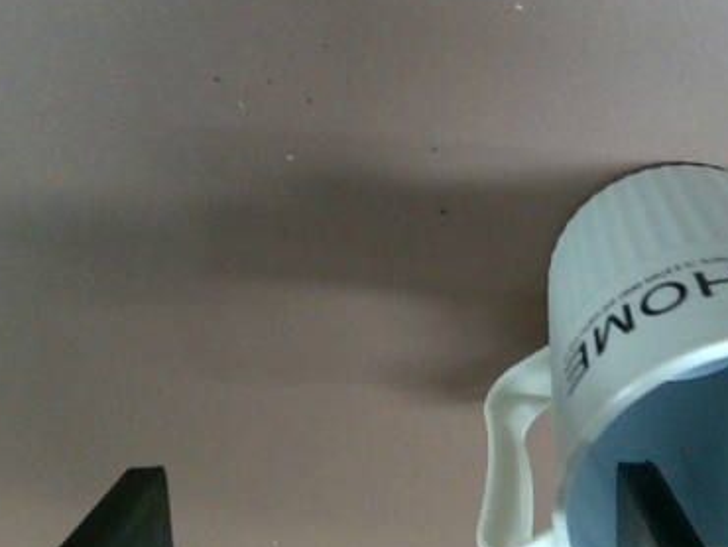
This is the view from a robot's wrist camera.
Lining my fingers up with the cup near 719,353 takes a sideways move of 5.9 cm to the right.
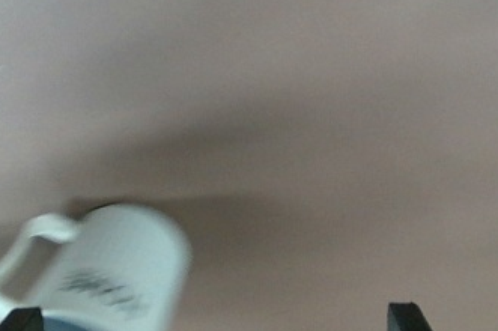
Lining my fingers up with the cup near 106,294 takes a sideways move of 7.3 cm to the left.
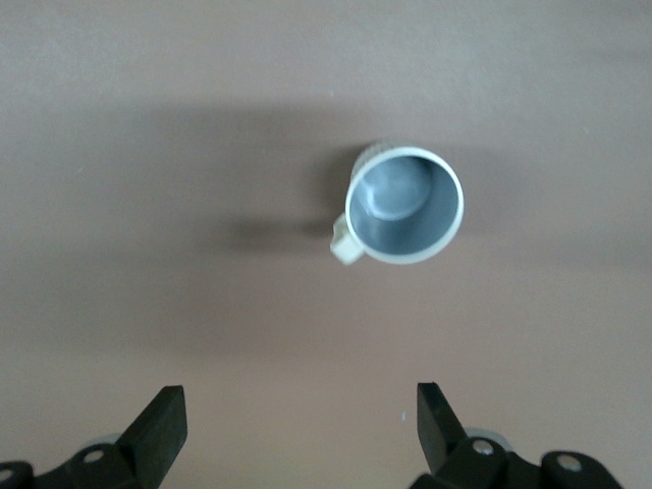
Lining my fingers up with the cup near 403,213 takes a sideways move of 8.2 cm to the right.
